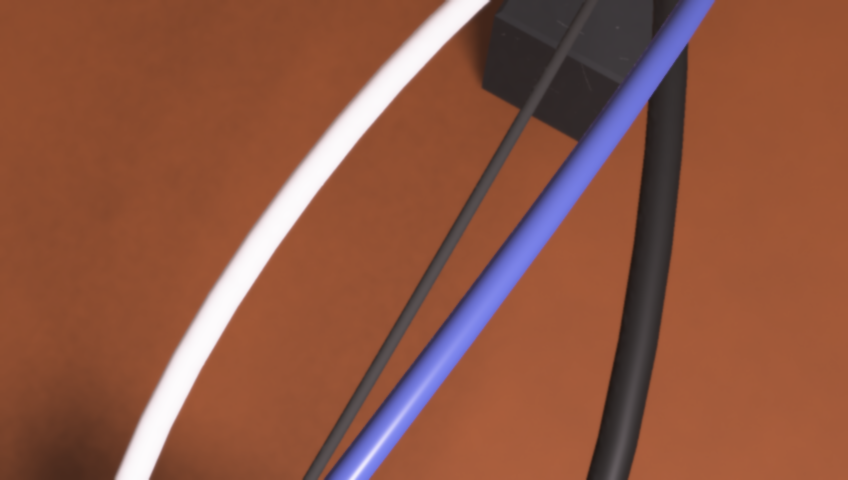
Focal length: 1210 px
Q: From the camera, how far is the spot at (268, 29)? Use cm. Tell me briefly.
A: 56.9 cm from the camera.
Q: Can you tell if the spot at (573, 84) is closer to the camera than the spot at (480, 277)?
A: No.
Q: Tell me: the spot at (636, 274) or the spot at (713, 189), which is nearer the camera? Tell me briefly.
A: The spot at (636, 274), it seems.
Q: The spot at (713, 189) and the spot at (636, 274): distance? Use cm. Tell me briefly.
A: 23.7 cm
Q: Find the depth of the spot at (503, 37). Use cm. Tell me briefly.
A: Estimated at 50.1 cm.
Q: What's the depth of the spot at (561, 25) in this frame? Use cm. Tell me briefly.
A: 48.4 cm, roughly.
Q: Give the 3D distance separating the spot at (480, 277) and the spot at (268, 29). Use cm. Answer in a sentence.
A: I get 37.7 cm.
Q: How far off is the spot at (573, 84) from the spot at (561, 25)? Use cm. Tell me briefly.
A: Just about 3.0 cm.
